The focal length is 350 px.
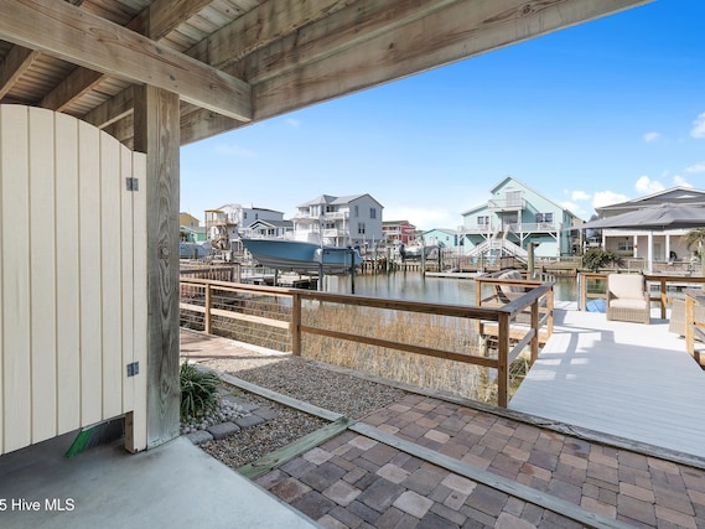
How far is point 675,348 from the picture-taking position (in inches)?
193

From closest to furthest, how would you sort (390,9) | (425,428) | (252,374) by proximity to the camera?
(390,9) → (425,428) → (252,374)

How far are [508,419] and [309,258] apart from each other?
1610cm

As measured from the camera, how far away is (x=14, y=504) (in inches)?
66.7

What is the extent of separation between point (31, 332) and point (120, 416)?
716 mm

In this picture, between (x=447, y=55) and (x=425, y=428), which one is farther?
(x=425, y=428)

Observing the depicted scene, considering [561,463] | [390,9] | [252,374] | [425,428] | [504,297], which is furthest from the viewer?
[504,297]

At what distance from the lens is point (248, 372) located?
13.1 ft

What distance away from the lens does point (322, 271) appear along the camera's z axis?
62.9 feet

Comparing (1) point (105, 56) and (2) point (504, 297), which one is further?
(2) point (504, 297)

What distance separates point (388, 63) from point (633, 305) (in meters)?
7.10

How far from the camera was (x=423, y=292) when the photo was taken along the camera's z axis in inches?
772

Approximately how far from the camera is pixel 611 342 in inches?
210

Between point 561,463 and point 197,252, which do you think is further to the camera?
point 197,252

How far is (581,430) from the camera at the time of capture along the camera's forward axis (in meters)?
2.62

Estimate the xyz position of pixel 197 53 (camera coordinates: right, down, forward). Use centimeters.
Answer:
(-106, -144, 245)

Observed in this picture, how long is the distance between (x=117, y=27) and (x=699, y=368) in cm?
627

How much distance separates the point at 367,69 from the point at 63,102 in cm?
232

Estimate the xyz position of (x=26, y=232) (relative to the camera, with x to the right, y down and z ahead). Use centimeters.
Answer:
(-153, -15, 169)

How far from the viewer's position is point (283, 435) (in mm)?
2532

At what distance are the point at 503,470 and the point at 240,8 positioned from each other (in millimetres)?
3098

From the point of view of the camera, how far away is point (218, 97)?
2.48 m

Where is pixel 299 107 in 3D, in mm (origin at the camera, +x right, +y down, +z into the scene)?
(-367, -1084, 2453)
